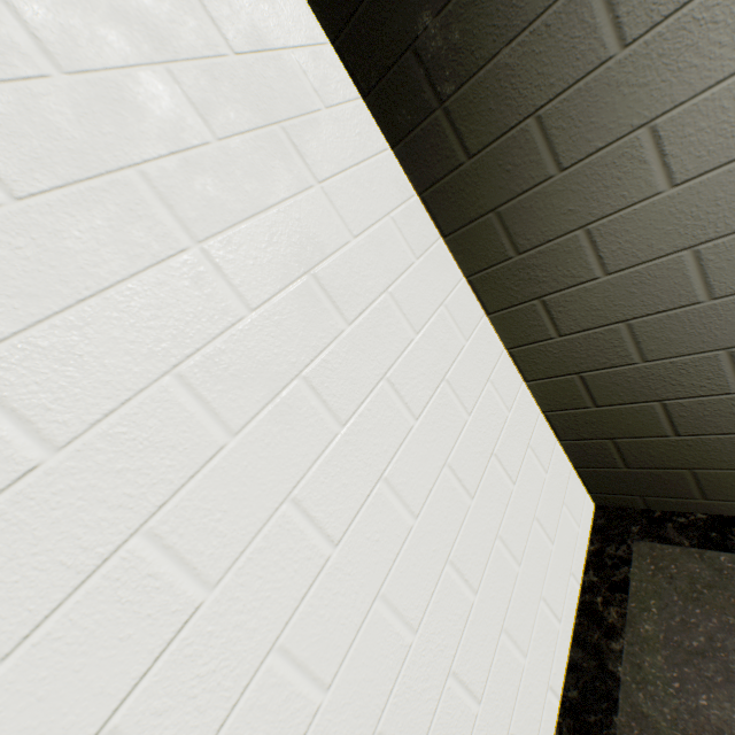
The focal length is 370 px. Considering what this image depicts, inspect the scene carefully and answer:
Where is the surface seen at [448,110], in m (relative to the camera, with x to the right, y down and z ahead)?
(0.23, -0.74, 1.06)

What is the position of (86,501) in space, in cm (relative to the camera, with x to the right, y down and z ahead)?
(-42, 20, 55)

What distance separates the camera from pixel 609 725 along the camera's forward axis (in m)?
1.12

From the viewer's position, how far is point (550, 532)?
1413 mm

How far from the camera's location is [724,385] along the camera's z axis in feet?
3.66

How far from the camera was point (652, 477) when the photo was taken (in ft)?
4.77

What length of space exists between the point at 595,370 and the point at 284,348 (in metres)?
1.11

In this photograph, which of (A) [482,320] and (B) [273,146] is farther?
(A) [482,320]

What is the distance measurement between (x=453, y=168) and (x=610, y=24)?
0.45 metres

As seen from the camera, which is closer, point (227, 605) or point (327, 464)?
point (227, 605)

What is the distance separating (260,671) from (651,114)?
1425mm

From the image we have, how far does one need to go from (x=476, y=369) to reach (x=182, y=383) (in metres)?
0.95

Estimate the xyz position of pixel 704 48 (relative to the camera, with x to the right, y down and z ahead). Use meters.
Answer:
(0.69, -0.65, 0.75)

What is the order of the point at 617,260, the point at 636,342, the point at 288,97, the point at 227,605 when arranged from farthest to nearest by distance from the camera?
the point at 636,342 > the point at 617,260 > the point at 288,97 > the point at 227,605

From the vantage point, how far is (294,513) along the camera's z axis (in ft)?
2.48

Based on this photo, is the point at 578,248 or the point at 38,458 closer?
the point at 38,458

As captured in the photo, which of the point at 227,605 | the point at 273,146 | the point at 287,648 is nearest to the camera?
the point at 227,605

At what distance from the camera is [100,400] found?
58 centimetres

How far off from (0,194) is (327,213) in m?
0.63

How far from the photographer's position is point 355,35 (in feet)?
3.50

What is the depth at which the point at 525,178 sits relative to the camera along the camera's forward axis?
3.48 ft

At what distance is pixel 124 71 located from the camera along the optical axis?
0.70m

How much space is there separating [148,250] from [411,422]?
733mm
